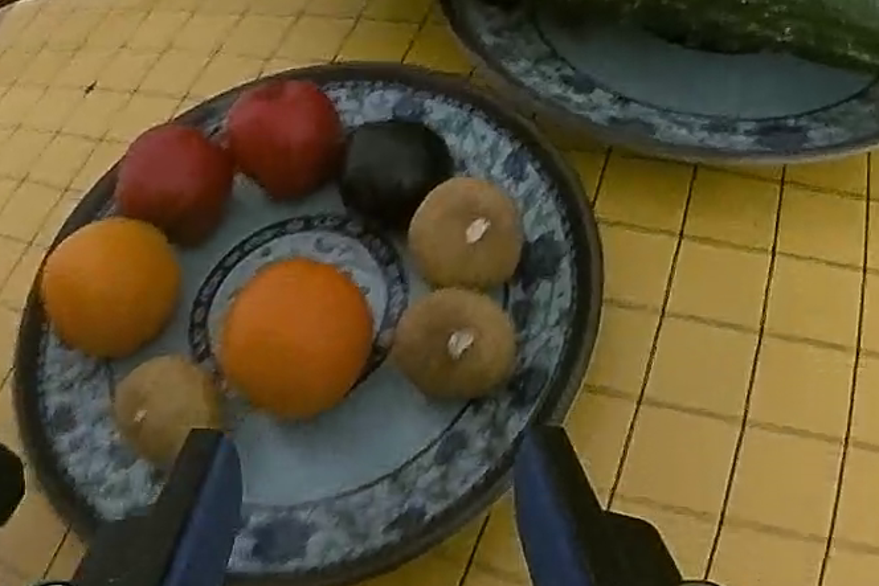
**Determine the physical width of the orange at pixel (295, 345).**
The orange at pixel (295, 345): about 31 mm.

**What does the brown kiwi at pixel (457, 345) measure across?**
Probably around 24 mm.

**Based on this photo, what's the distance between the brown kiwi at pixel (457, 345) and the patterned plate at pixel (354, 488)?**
approx 39 mm

